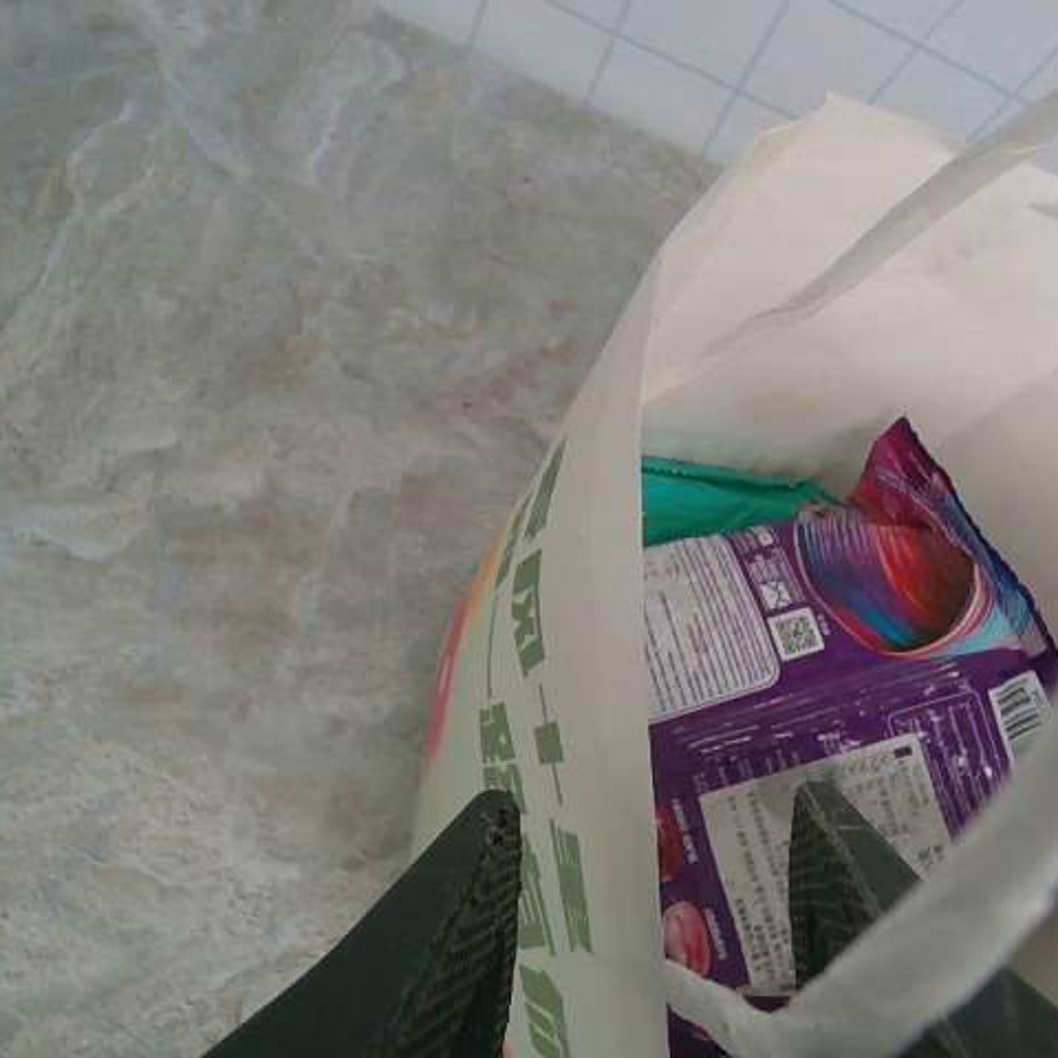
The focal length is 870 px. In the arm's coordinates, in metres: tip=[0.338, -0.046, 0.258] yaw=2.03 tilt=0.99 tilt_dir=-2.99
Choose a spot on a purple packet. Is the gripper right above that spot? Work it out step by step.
Purple packet: at (869, 662)
Going straight down, the gripper lands at: (644, 833)
Offset right in the image ≈ 0.101 m
Offset up in the image ≈ 0.055 m
Image right, in the arm's axes = (cos(yaw), sin(yaw)) = (cos(2.03), sin(2.03)) = (-0.443, 0.896)
Image up, in the arm's axes = (-sin(yaw), cos(yaw)) = (-0.896, -0.443)
Move = offset right × image right + offset up × image up = 0.101 × (-0.443, 0.896) + 0.055 × (-0.896, -0.443) = (-0.094, 0.066) m
Target = tip + move = (0.338, -0.046) + (-0.094, 0.066) = (0.244, 0.020) m
Distance to move = √((-0.094)² + 0.066²) = 0.115 m
Lined up (within 0.02 m)? 0.115 ≥ 0.02, so no
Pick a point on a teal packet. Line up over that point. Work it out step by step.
Teal packet: at (715, 497)
Going straight down, the gripper lands at: (644, 833)
Offset right in the image ≈ 0.079 m
Offset up in the image ≈ 0.119 m
Image right, in the arm's axes = (cos(yaw), sin(yaw)) = (cos(2.03), sin(2.03)) = (-0.443, 0.896)
Image up, in the arm's axes = (-sin(yaw), cos(yaw)) = (-0.896, -0.443)
Move = offset right × image right + offset up × image up = 0.079 × (-0.443, 0.896) + 0.119 × (-0.896, -0.443) = (-0.142, 0.018) m
Target = tip + move = (0.338, -0.046) + (-0.142, 0.018) = (0.196, -0.028) m
Distance to move = √((-0.142)² + 0.018²) = 0.143 m
Lined up already (within 0.02 m)? 0.143 ≥ 0.02, so no
